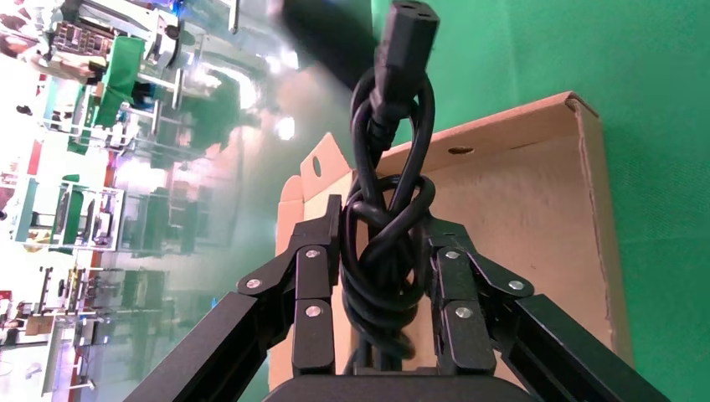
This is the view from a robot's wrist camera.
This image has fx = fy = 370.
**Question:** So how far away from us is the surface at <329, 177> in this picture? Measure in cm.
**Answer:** 39.0 cm

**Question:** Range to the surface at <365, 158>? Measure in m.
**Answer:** 0.151 m

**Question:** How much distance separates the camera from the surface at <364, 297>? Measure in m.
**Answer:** 0.141 m

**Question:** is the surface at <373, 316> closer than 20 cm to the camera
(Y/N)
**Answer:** Y

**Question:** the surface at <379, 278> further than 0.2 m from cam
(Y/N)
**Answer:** N

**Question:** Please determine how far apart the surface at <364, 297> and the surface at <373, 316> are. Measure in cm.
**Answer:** 0.8 cm

